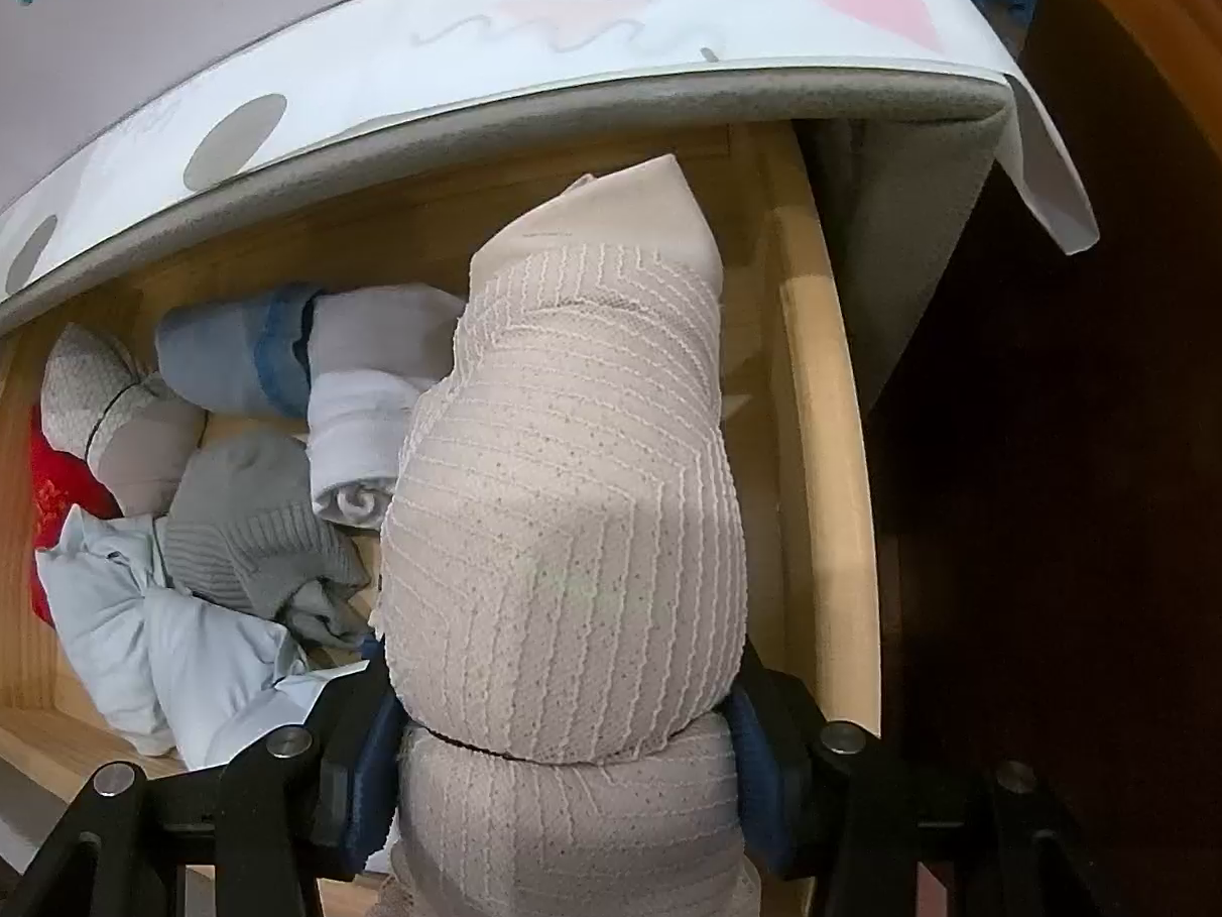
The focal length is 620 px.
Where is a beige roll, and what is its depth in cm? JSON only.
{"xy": [565, 525], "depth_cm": 8.0}
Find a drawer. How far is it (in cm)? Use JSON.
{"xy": [829, 484], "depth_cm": 13.6}
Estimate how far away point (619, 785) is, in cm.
7.5
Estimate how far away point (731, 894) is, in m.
0.082
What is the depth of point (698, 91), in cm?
10.3
